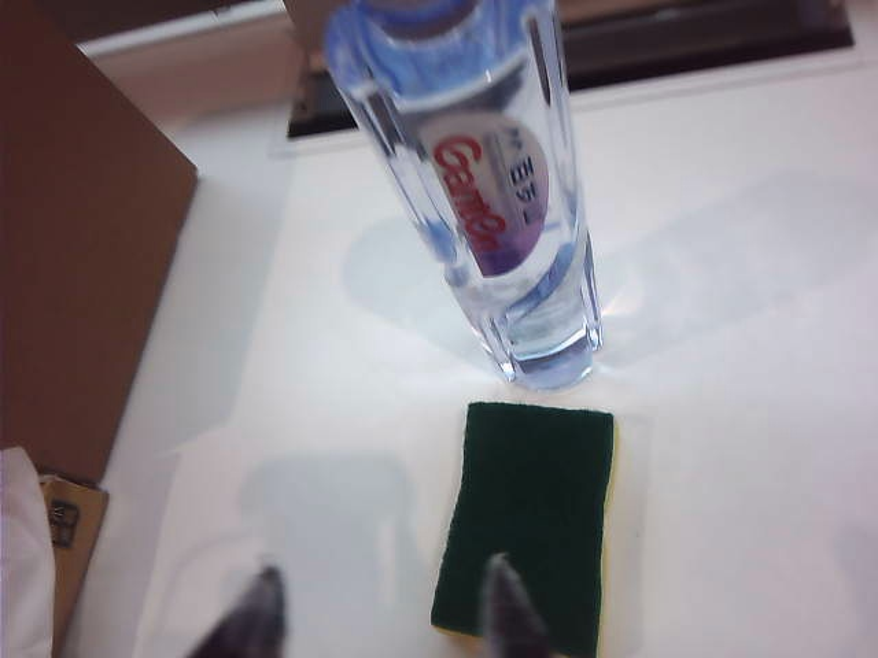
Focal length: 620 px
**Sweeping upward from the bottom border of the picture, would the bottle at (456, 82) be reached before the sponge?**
no

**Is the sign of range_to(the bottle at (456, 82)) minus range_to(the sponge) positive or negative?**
negative

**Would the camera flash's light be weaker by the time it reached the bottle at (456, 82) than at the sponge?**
no

